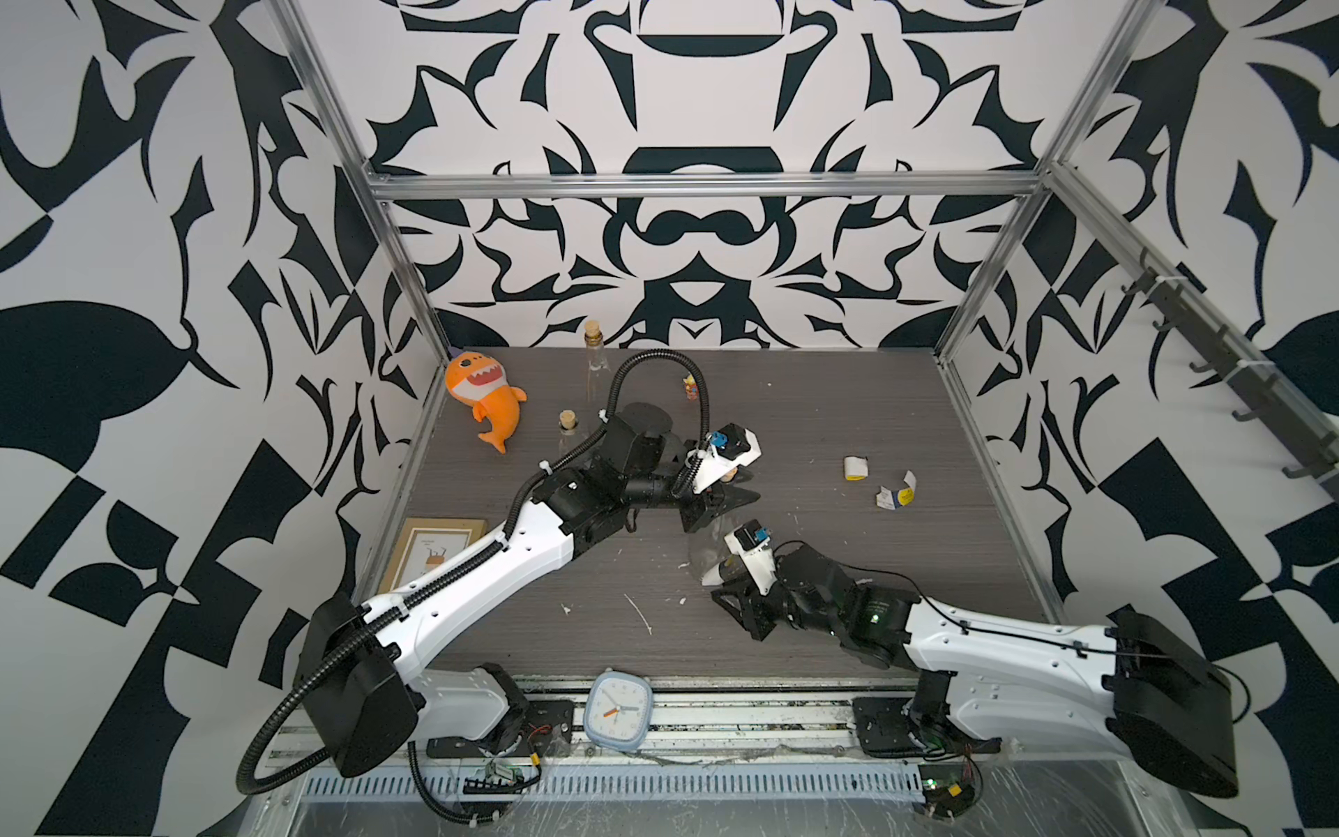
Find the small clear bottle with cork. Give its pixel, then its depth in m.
(568, 419), 0.765 m
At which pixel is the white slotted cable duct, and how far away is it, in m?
(822, 782), 0.721 m
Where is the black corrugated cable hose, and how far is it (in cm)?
(456, 570), 45.3 cm
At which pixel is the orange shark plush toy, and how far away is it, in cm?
(492, 400), 106.1 cm
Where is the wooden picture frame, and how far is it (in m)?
(422, 542), 0.923 m
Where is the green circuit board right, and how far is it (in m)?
(948, 789), 0.719 m
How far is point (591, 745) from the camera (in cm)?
73.9
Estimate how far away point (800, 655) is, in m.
0.824
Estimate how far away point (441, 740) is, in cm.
74.0
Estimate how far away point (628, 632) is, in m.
0.848
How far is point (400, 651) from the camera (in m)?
0.409
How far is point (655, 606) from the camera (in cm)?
86.8
